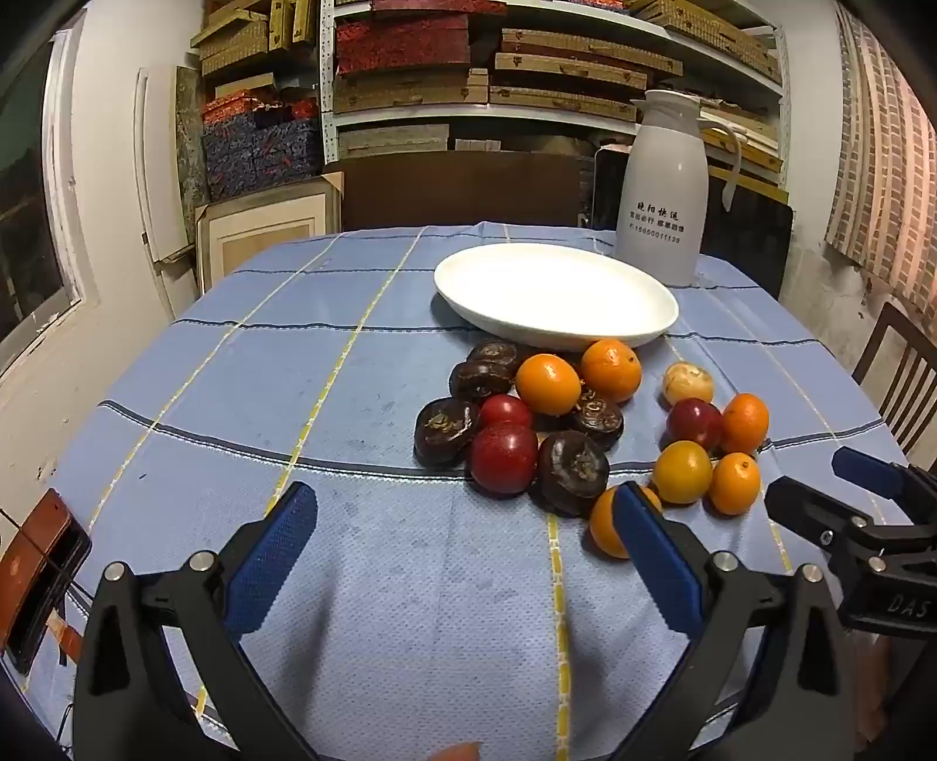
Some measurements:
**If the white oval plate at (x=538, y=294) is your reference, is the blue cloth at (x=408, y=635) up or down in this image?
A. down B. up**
A. down

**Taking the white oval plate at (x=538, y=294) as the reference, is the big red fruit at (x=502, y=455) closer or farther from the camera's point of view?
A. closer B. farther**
A. closer

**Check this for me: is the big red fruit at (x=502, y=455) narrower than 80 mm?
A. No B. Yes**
B. Yes

